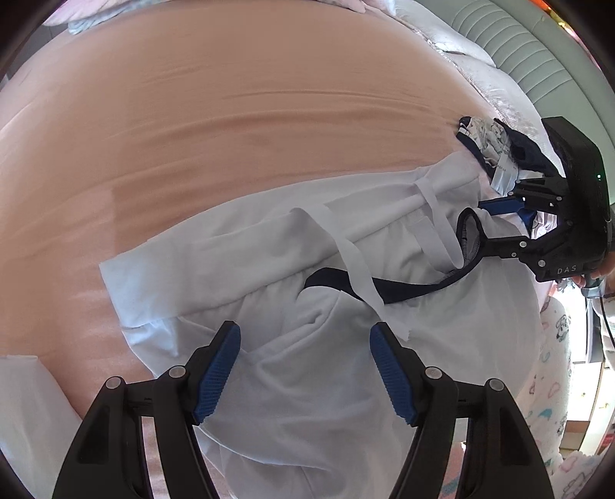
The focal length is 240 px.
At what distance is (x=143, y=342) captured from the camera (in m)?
0.105

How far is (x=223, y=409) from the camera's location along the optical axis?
0.104m

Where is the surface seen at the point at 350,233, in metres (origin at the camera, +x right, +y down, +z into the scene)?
(0.029, -0.019, 0.146)

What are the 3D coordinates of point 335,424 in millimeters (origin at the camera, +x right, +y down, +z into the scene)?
(17, 92, 111)

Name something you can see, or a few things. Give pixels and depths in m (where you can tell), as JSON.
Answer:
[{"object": "navy collar band", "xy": [404, 288]}, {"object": "green padded headboard", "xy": [511, 50]}, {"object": "white folded cloth", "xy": [27, 414]}, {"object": "pink bed sheet", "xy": [230, 96], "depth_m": 0.169}, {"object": "pale blue-white garment", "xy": [291, 268], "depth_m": 0.135}]

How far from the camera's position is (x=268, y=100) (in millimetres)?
176

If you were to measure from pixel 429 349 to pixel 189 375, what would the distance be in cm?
14.9

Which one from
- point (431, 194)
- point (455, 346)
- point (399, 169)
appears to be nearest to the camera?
point (455, 346)

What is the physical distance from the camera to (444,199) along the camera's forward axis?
180 millimetres

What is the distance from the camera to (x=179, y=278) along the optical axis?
115 millimetres

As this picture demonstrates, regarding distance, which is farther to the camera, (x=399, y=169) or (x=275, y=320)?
(x=399, y=169)

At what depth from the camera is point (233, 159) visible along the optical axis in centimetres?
15.3

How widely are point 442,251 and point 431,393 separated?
124 millimetres

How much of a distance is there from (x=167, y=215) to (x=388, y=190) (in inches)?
6.26

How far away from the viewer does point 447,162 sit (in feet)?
0.638

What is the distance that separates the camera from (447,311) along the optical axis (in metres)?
0.158

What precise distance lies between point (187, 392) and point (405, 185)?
194 millimetres

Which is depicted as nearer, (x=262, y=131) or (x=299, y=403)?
(x=299, y=403)
